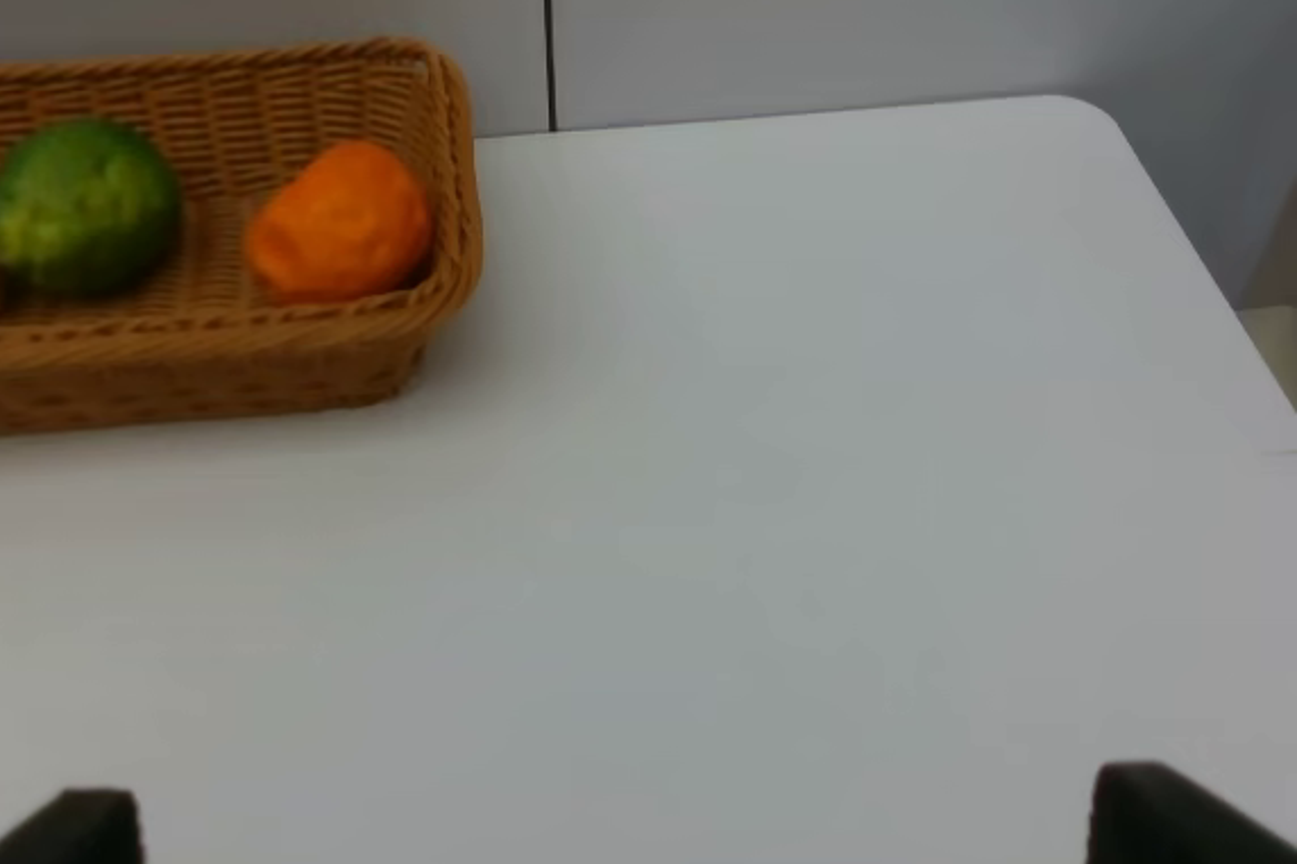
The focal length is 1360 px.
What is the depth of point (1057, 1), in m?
0.677
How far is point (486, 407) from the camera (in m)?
0.558
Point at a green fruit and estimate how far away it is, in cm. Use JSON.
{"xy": [80, 205], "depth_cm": 55.2}
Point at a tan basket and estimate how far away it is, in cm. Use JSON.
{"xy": [196, 343], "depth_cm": 48.6}
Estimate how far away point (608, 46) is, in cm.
66.9
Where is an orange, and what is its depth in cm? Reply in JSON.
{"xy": [341, 234], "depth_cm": 51.4}
